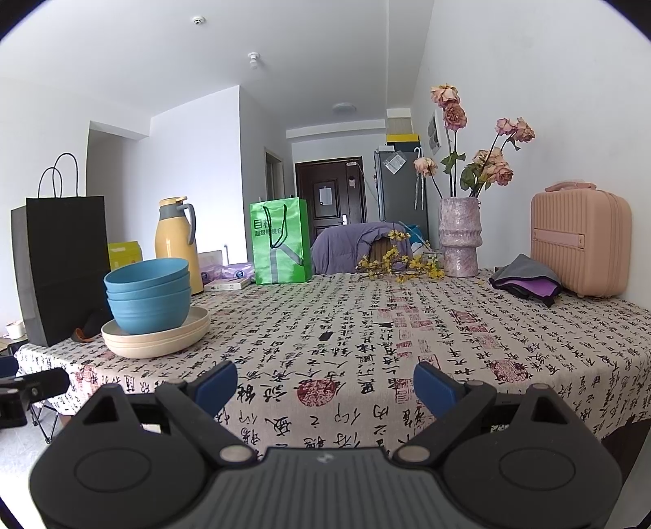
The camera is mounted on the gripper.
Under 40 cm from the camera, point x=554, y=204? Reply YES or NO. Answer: NO
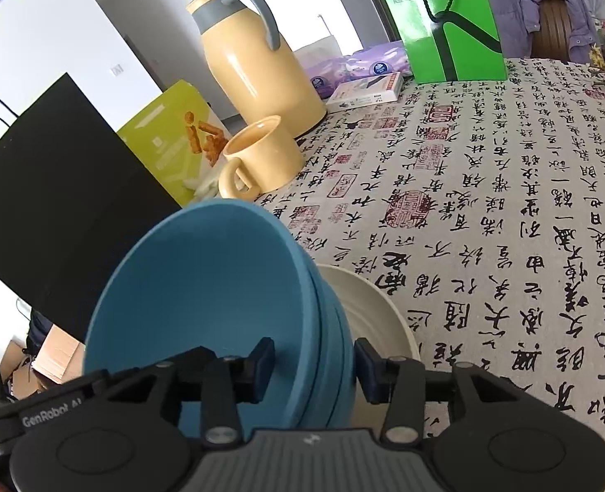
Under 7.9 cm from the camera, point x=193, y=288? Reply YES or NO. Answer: NO
